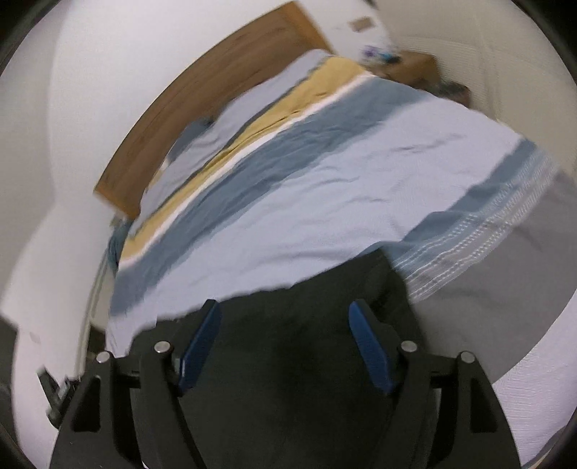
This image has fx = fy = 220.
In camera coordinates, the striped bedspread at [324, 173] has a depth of 47.5cm.
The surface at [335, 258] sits 34.7cm from the camera.
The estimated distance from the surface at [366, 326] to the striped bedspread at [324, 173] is 43.3cm.
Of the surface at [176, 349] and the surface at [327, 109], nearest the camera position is the surface at [176, 349].
